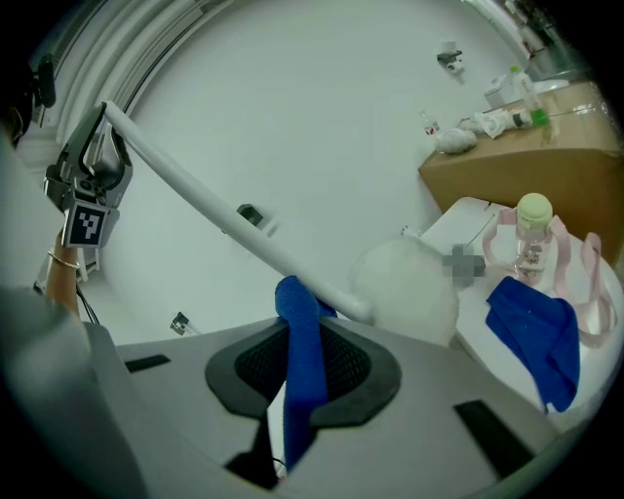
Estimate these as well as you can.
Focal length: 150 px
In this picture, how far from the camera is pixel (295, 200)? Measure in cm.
It's about 68.9cm away.
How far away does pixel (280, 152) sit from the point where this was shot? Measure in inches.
Close to 24.6in.
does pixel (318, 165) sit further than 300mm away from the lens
yes
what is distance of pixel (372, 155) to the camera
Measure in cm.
Maybe 60.4cm.
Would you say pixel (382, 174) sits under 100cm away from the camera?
yes
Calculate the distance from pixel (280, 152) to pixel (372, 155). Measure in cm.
Roughly 44.2cm.
